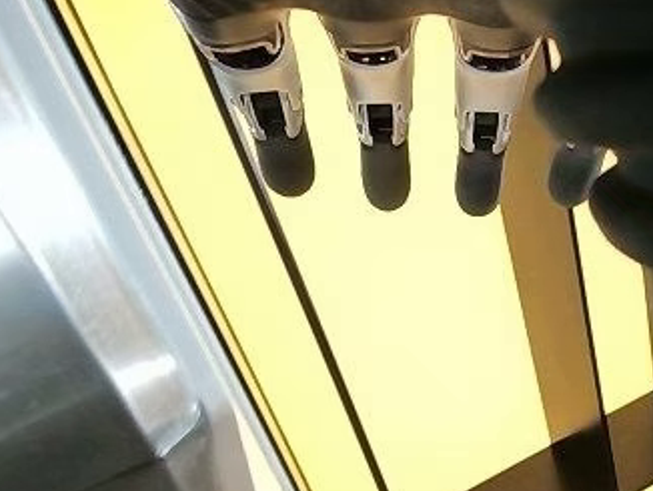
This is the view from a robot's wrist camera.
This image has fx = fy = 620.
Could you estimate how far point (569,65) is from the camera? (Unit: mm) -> 60 mm
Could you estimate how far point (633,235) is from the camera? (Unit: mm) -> 62 mm
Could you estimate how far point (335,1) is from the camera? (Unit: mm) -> 86 mm
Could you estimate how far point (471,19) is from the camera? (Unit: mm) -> 86 mm
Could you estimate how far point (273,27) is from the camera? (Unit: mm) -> 106 mm
